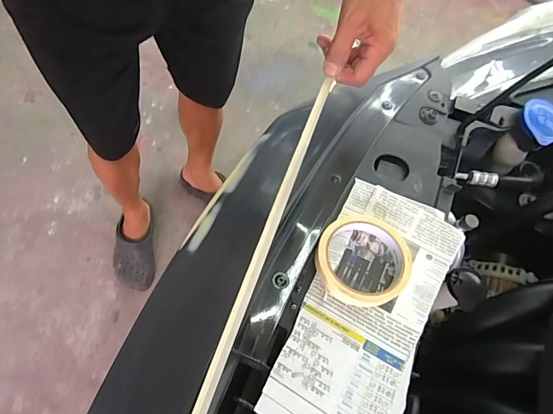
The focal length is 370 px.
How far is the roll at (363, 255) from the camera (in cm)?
39.4
